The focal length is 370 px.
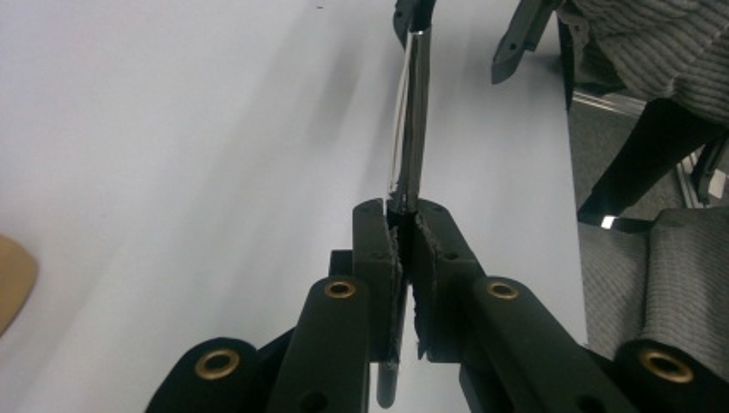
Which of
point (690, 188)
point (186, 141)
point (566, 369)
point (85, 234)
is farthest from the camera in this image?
point (690, 188)

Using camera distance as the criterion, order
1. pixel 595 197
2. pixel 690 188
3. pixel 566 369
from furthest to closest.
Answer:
pixel 690 188, pixel 595 197, pixel 566 369

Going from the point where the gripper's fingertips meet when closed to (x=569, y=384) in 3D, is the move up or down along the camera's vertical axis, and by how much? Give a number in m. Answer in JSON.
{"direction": "down", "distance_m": 0.017}

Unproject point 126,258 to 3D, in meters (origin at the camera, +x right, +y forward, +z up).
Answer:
(-0.135, 0.211, -0.030)

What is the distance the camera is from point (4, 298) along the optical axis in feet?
0.575

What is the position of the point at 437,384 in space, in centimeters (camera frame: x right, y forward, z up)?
(3.9, 20.0, -9.6)

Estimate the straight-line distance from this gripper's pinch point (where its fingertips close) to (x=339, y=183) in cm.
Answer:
14.6

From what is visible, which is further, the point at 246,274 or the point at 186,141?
the point at 186,141

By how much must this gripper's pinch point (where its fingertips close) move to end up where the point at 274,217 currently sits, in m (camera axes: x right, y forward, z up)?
(-0.067, 0.122, 0.001)

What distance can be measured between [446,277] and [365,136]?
8.26 inches

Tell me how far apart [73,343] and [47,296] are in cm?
3.1

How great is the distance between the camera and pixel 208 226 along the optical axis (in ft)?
0.746

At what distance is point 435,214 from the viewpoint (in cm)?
10.7

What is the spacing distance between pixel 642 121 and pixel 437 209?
0.480m

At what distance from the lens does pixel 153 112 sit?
263 millimetres

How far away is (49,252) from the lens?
20.7 cm

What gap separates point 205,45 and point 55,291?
208 millimetres

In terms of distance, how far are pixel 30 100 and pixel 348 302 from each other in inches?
12.01

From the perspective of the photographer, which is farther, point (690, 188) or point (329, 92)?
point (690, 188)

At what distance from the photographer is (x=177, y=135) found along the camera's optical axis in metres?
0.257

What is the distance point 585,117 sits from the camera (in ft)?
4.459

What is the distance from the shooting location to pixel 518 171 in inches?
11.13

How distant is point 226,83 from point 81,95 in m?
0.098

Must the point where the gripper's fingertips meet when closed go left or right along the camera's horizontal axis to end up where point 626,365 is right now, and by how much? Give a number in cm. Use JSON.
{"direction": "right", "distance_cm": 3.1}

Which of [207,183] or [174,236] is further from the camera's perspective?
[207,183]

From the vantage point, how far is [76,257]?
0.681ft

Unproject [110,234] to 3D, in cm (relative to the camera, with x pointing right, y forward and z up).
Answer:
(-14.8, 21.6, -1.6)
